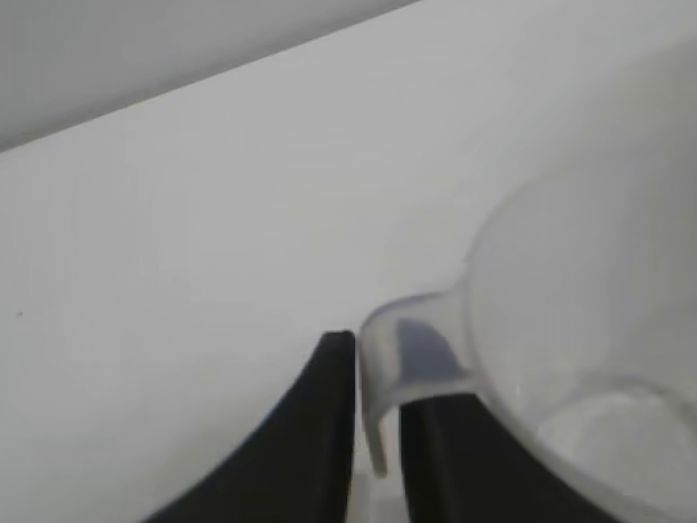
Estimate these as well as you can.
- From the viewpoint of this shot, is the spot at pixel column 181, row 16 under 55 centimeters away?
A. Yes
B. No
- A
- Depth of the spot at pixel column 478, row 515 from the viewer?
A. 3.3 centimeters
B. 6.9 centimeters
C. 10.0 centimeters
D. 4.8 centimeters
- B
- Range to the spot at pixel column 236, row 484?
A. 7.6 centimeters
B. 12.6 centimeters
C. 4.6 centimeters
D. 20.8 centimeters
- A
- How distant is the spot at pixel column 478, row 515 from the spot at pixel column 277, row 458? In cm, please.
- 2.5 centimeters.
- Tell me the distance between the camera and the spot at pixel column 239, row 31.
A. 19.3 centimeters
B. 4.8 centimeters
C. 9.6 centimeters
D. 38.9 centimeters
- D
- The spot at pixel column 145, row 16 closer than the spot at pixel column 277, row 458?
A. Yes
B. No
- B
